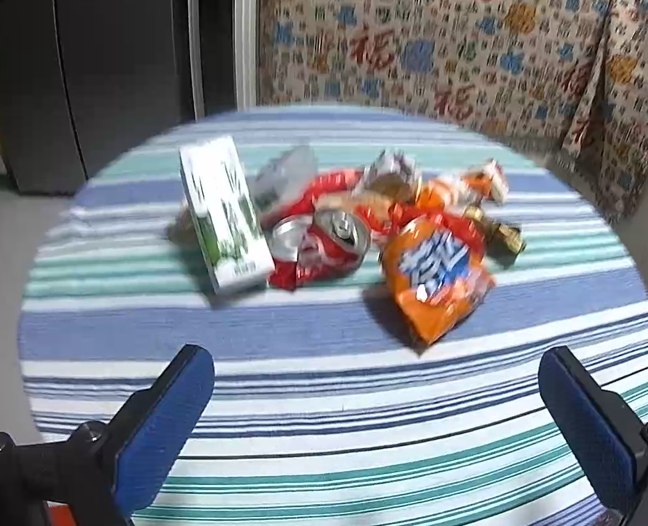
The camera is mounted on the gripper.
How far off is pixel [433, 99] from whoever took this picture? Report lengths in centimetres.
Pixel [433, 99] sits about 95 centimetres away.
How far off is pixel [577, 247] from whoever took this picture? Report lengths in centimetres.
Pixel [577, 247] sits about 37 centimetres away.
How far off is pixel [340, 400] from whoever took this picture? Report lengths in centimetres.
Pixel [340, 400] sits about 25 centimetres away.
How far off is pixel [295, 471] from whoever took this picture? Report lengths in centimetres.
Pixel [295, 471] sits about 21 centimetres away.
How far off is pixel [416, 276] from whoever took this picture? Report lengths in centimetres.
Pixel [416, 276] sits about 28 centimetres away.
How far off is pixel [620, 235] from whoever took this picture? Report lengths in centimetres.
Pixel [620, 235] sits about 86 centimetres away.
